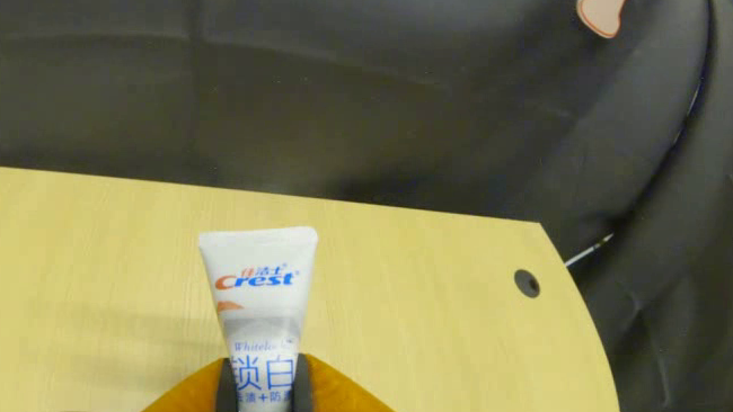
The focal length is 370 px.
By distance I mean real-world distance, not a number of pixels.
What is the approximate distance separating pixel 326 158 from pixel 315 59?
179 mm

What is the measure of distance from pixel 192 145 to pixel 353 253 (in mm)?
295

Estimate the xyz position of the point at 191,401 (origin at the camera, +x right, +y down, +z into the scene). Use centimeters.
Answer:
(-5.3, 7.6, 9.4)

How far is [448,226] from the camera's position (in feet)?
1.956

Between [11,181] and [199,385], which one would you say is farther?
[11,181]

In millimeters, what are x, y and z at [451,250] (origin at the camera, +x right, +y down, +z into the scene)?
(136, 76, 553)

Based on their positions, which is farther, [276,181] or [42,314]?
[276,181]

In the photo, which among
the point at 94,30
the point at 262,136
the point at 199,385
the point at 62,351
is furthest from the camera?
the point at 262,136

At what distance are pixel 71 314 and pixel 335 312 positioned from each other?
29.0cm

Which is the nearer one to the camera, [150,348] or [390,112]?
[150,348]

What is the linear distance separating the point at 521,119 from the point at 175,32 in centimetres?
57.1

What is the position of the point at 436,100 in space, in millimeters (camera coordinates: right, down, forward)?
(116, -178, 528)

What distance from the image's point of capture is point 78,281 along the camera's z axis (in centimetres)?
28.5

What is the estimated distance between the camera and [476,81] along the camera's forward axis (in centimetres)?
52.2

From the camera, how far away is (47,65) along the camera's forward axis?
0.309m

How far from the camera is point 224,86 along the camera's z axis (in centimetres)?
43.5

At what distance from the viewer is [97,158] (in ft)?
1.435

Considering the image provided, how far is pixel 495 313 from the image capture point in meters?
0.501

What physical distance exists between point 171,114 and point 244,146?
4.80 inches

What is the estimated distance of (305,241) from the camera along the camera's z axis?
4.67 inches

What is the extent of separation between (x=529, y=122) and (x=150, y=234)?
2.113ft

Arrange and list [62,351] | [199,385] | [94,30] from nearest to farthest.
[199,385]
[62,351]
[94,30]

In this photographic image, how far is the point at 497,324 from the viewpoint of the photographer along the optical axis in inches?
19.17
